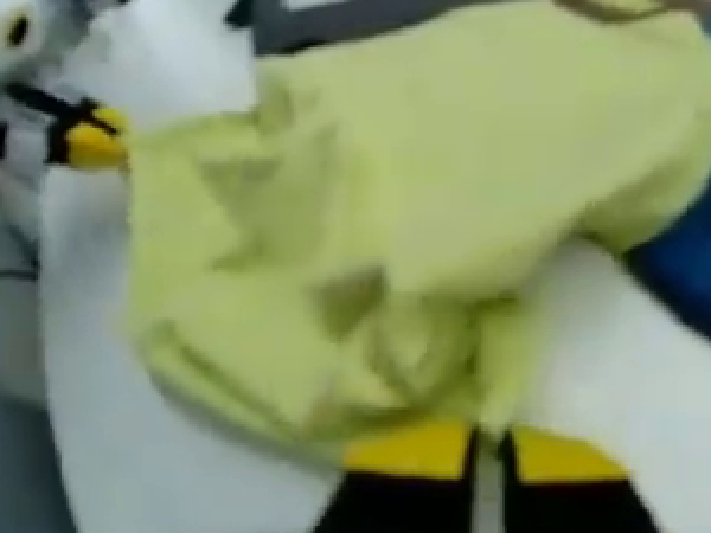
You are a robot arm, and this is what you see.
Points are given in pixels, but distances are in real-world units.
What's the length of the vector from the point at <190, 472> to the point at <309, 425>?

7.6 centimetres

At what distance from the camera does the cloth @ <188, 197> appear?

27.4 centimetres

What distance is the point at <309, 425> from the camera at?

15.8 centimetres

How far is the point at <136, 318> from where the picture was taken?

23.9 centimetres

